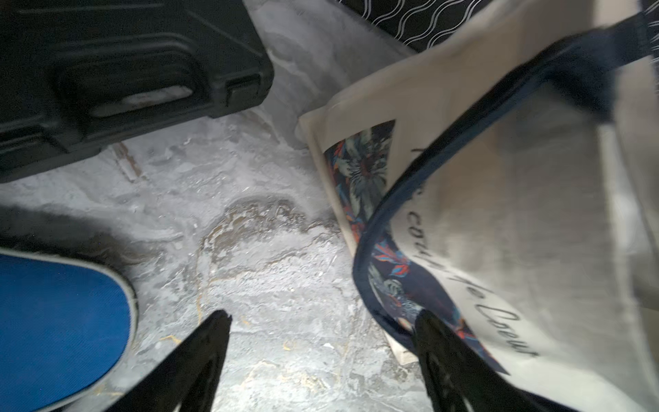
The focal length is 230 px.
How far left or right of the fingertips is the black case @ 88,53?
Left by 6.5 in.
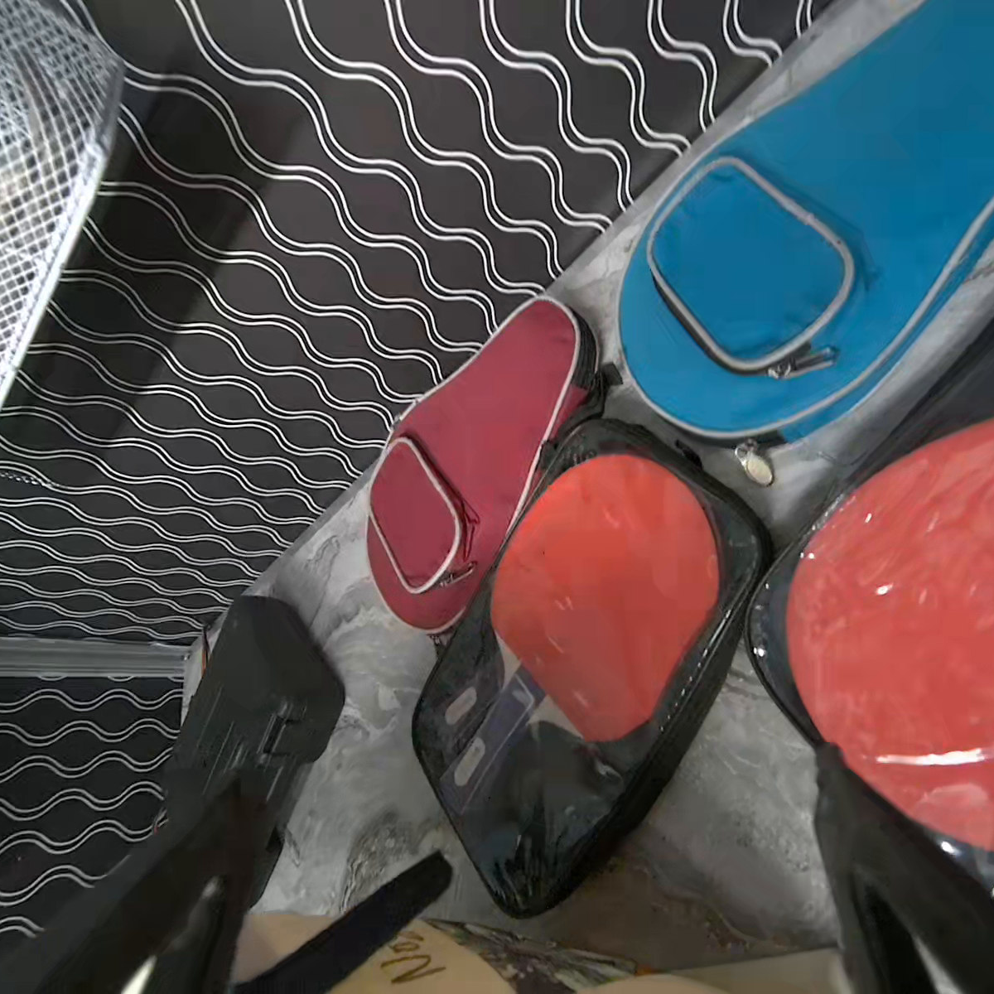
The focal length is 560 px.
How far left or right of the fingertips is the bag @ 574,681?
Right by 0.5 in.
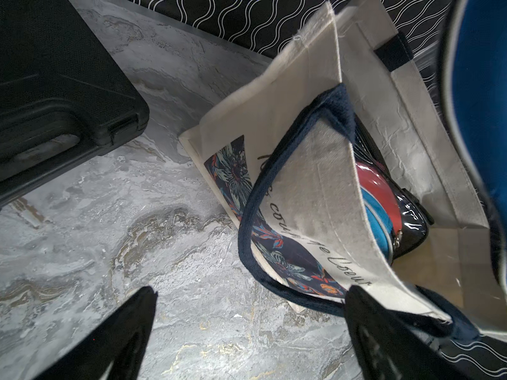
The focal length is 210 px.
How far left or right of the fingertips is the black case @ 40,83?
Left by 7.7 in.
